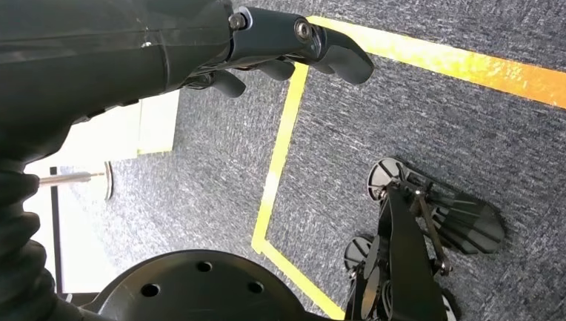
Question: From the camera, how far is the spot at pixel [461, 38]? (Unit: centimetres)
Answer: 61.8cm

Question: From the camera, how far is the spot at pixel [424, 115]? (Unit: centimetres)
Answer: 68.8cm

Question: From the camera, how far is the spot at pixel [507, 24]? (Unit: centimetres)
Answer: 57.1cm

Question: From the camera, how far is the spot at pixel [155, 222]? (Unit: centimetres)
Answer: 160.0cm

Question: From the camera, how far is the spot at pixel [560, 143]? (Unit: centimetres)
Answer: 55.4cm

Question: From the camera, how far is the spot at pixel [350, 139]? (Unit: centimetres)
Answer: 81.2cm

